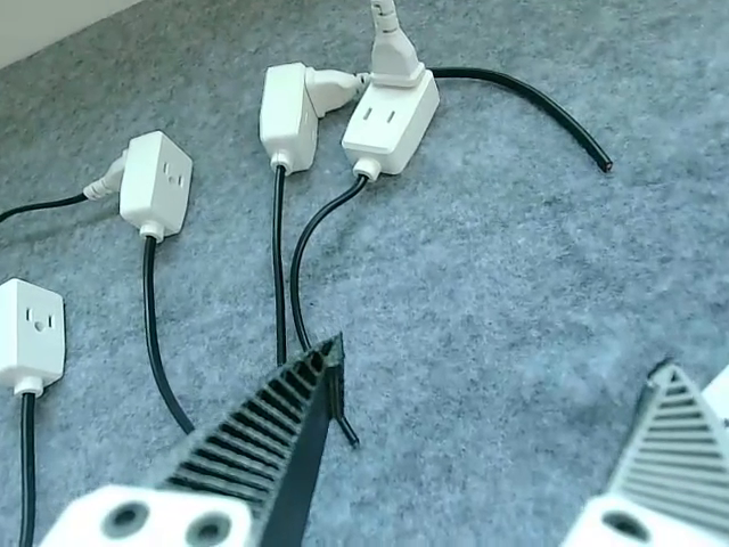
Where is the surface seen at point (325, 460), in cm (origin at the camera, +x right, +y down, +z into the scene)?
(-1.4, 6.8, 18.8)

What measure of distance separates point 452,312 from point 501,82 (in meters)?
0.115

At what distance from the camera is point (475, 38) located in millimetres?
260

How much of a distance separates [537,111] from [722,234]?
9.0 cm

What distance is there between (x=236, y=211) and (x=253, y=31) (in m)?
0.139

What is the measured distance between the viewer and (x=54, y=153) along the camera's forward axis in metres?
0.341

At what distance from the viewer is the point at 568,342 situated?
178 mm

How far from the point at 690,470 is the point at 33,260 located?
327 millimetres

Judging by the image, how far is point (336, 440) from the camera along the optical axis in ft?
0.622

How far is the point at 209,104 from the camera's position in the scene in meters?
0.308

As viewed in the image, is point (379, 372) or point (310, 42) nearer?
point (379, 372)

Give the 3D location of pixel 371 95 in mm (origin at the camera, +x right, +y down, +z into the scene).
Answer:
(4, -82, 236)

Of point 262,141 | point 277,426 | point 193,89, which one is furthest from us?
point 193,89

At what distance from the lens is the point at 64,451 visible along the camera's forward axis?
22.9 cm

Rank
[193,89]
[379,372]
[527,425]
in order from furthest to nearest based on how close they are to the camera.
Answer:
[193,89], [379,372], [527,425]

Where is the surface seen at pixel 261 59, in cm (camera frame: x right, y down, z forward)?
(-6.2, -12.9, 31.1)

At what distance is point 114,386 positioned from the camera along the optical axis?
0.236 m

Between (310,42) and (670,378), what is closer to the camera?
(670,378)

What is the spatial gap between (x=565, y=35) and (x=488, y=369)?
165 mm

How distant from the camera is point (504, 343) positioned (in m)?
0.185

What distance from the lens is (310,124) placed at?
25.2 centimetres

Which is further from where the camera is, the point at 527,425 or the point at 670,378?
the point at 527,425

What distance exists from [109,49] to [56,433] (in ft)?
0.918
